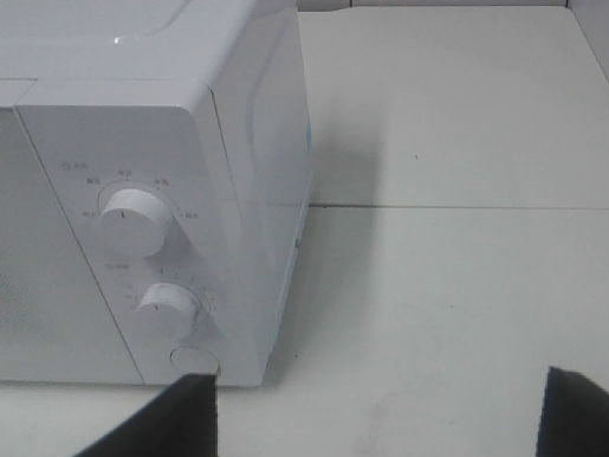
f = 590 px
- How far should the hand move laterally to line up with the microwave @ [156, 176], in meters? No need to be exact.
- It comes to 0.12 meters to the left.
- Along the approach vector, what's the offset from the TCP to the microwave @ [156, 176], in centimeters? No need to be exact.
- About 22 centimeters.
